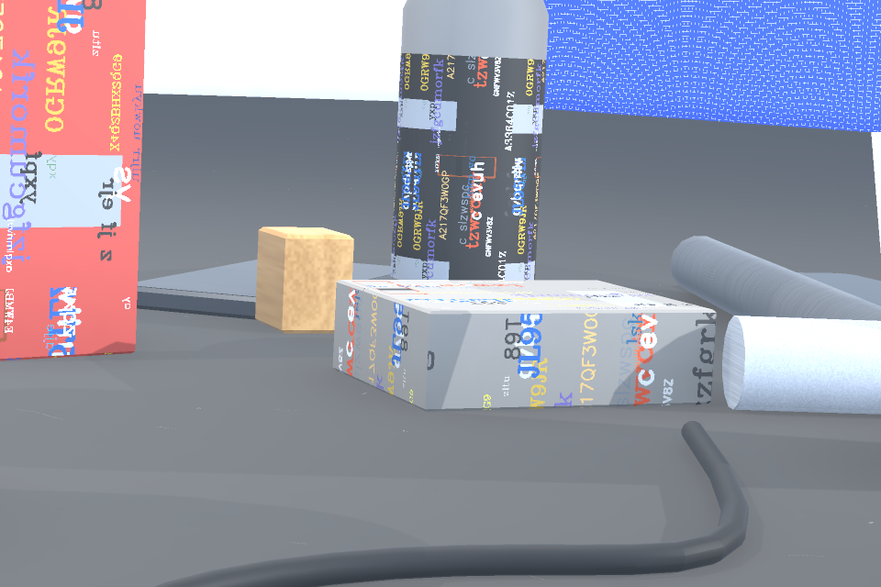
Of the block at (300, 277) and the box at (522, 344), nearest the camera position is the box.
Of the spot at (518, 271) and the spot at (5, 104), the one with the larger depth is the spot at (518, 271).
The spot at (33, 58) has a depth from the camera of 59.8 centimeters.
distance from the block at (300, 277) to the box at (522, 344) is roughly 15.0 centimeters
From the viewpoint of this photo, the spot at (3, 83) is 59.3 centimeters away.
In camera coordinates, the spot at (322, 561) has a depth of 36.3 centimeters.
